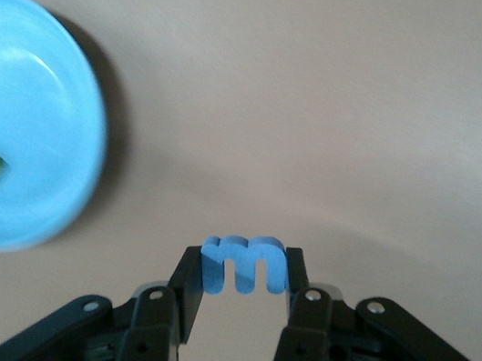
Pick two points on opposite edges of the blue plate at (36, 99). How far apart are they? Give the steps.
Real span ≈ 17.5 cm
Edges: (38, 5), (38, 243)
Span in pixels = 243 - 5 = 238 px
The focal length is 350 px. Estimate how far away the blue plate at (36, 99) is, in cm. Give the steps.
Distance from the camera = focal length · real span / span in pixels = 350 · 17.5 / 238 = 25.7 cm
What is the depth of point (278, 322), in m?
0.28
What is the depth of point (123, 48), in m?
0.27
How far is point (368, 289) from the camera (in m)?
0.27
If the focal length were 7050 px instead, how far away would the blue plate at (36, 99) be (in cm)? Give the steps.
Distance from the camera = focal length · real span / span in pixels = 7050 · 17.5 / 238 = 518.4 cm
